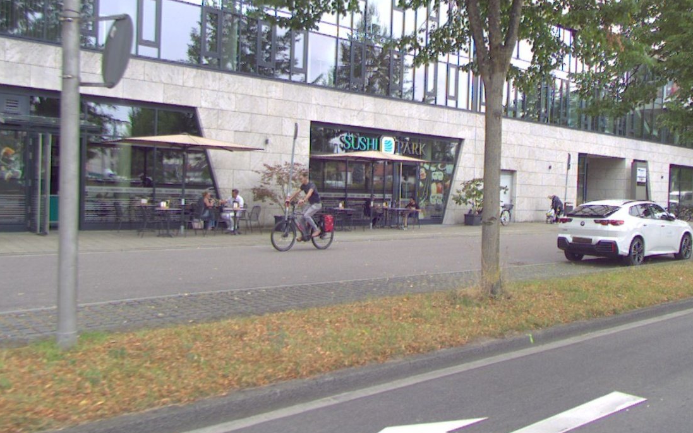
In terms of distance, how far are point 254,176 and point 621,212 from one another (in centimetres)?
1151

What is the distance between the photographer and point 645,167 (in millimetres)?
36310

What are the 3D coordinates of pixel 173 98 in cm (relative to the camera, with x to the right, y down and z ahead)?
(-523, -347, 1908)

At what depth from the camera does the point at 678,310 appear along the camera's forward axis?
8.59m

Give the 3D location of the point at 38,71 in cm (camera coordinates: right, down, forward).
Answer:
(-815, -371, 1675)

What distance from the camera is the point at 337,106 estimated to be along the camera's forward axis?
2294 cm

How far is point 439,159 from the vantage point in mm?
26496

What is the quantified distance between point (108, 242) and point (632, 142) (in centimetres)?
3143

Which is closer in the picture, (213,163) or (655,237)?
(655,237)

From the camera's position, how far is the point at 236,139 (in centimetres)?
2047

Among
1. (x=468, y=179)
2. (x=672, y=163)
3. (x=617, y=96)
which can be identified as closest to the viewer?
(x=617, y=96)

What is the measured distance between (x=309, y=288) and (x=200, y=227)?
1064 cm

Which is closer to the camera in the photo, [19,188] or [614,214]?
[614,214]

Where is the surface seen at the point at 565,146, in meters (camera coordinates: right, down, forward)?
(11.47, -3.51, 32.30)

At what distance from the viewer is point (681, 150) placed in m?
40.8

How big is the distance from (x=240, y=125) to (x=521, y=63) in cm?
1263

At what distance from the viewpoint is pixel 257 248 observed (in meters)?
15.5

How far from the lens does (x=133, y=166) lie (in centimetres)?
2237

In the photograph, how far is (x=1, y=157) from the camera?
16.6 meters

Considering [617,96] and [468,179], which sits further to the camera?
[468,179]

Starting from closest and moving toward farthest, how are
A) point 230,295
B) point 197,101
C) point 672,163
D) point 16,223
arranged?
point 230,295, point 16,223, point 197,101, point 672,163

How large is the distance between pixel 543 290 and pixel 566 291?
0.34 meters

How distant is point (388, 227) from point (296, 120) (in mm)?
5002
